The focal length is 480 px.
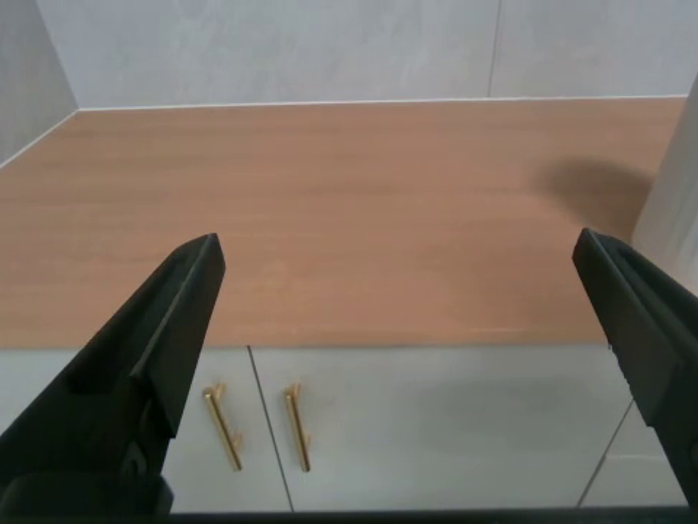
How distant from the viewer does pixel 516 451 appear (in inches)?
21.94

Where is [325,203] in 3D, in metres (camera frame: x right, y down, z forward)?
(-0.029, -0.075, 0.594)

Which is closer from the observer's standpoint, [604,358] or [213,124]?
[604,358]

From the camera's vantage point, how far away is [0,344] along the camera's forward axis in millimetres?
428

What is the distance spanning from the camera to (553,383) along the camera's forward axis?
18.11 inches

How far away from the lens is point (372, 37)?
81.3 cm

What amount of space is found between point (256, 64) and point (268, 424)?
633 millimetres

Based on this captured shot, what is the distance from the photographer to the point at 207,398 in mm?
462

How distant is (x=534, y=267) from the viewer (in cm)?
47.7

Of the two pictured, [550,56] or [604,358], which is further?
[550,56]

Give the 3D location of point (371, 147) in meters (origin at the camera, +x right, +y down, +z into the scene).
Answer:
(0.036, -0.177, 0.725)

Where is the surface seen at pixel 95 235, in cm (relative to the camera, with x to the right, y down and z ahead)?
(-29.8, -3.2, 55.9)

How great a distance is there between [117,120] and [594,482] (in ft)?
3.18

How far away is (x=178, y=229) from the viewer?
22.14 inches

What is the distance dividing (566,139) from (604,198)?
189 millimetres

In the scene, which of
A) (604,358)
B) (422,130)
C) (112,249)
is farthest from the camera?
(422,130)

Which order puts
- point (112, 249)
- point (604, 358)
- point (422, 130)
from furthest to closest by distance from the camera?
point (422, 130) > point (112, 249) > point (604, 358)

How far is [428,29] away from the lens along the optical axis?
802 millimetres

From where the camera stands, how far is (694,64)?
2.694ft

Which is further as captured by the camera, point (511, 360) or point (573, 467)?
point (573, 467)

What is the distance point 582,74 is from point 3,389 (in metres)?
0.98

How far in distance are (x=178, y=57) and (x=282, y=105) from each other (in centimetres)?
19.9

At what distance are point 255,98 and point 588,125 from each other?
59.5 cm
